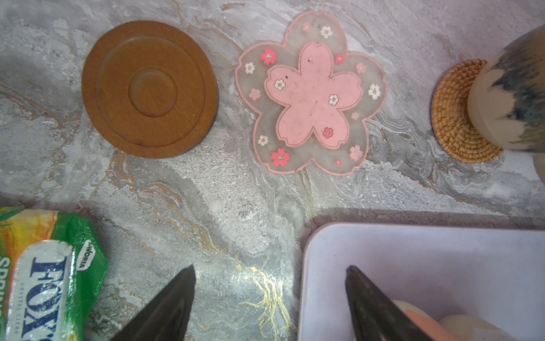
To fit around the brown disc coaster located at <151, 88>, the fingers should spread eleven centimetres.
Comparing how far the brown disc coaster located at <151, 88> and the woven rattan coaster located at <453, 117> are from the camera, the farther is the woven rattan coaster.
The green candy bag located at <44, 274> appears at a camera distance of fifteen centimetres.
